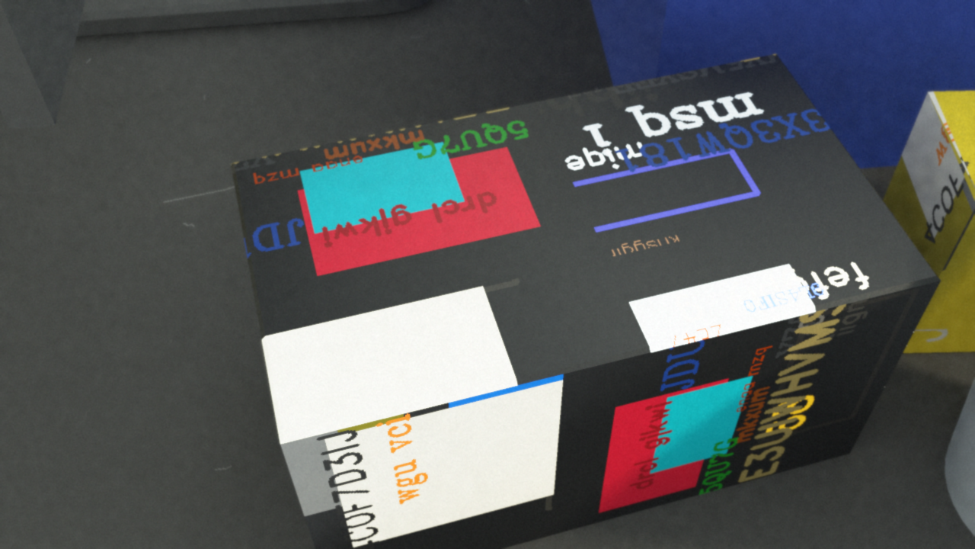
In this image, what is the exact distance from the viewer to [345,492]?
0.194 metres

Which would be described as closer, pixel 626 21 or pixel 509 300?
pixel 509 300

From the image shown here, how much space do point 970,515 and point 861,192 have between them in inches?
3.21

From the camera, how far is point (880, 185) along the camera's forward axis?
0.304m

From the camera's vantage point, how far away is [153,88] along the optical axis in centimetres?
33.5

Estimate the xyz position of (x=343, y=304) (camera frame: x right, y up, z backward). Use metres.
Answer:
(-0.027, -0.006, -0.193)

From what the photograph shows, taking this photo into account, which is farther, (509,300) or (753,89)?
(753,89)

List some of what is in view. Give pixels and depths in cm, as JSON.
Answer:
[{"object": "box", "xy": [572, 307], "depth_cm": 19.2}]

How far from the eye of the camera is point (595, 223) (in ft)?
0.673

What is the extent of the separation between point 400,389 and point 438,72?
18.1 cm

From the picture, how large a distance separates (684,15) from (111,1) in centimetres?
20.1

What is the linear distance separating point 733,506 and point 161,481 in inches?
5.32

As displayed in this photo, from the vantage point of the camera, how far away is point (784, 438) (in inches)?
9.06

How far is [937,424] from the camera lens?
0.253 metres

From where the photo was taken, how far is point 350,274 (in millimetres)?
197

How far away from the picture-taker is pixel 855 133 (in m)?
0.297

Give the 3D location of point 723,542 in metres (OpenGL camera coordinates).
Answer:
(0.054, -0.061, -0.234)

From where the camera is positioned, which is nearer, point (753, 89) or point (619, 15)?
point (753, 89)
